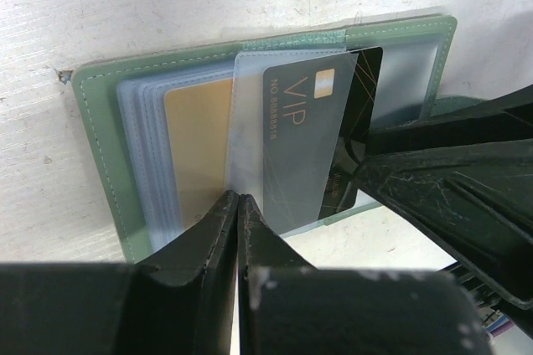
[request] If someone behind the camera can't find the black VIP card at <307, 84>, should I say check to the right or left of the tan-gold credit card at <196, 104>?
[reply] Right.
[request] In a horizontally flipped copy of this image, which side of the tan-gold credit card at <196, 104> would the black VIP card at <307, 84> be on, right or left?
[reply] Left.
